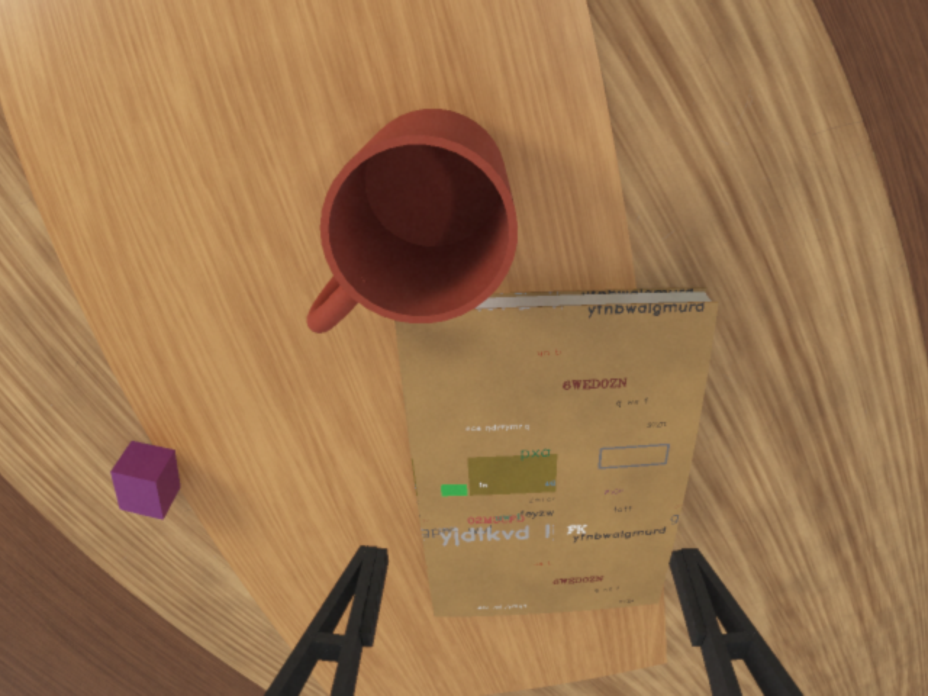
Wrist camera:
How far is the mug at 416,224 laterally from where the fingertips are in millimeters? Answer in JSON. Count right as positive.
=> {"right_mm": -45}
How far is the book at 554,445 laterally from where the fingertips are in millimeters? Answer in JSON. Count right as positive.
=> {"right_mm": 24}
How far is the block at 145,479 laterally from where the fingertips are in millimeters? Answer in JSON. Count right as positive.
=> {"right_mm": -212}
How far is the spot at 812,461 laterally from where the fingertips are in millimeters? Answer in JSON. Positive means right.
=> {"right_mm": 202}
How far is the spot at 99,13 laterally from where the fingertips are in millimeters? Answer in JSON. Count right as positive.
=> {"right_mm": -199}
